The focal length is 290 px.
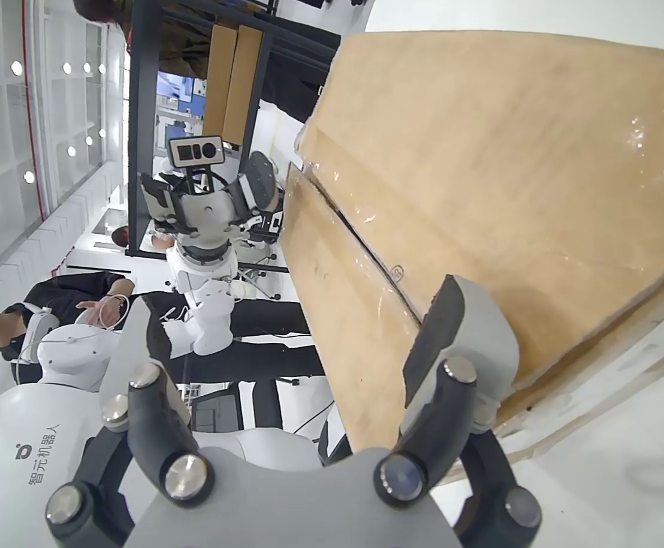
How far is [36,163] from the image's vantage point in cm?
372.7

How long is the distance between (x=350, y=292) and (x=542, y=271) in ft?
0.434

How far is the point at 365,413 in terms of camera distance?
19.5 cm

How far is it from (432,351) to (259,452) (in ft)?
1.780

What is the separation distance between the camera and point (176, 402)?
2.97 inches

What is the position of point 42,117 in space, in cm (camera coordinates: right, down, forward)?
(-404.6, -217.1, 349.1)

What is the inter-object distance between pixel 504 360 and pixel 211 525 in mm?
77

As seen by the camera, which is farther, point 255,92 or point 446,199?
point 255,92

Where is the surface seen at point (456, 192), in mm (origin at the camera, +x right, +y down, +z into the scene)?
(60, -38, 140)

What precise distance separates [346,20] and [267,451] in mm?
2411

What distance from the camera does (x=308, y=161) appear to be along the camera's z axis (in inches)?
12.15

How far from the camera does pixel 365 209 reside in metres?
0.204

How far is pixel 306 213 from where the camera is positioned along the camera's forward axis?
306 mm

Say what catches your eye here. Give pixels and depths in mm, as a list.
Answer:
- box (500,159): 124 mm

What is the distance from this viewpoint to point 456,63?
5.95 inches

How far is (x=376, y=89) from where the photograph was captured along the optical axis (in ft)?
0.702

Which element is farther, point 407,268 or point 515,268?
point 407,268

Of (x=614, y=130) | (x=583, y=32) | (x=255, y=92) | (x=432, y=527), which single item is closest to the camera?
(x=432, y=527)
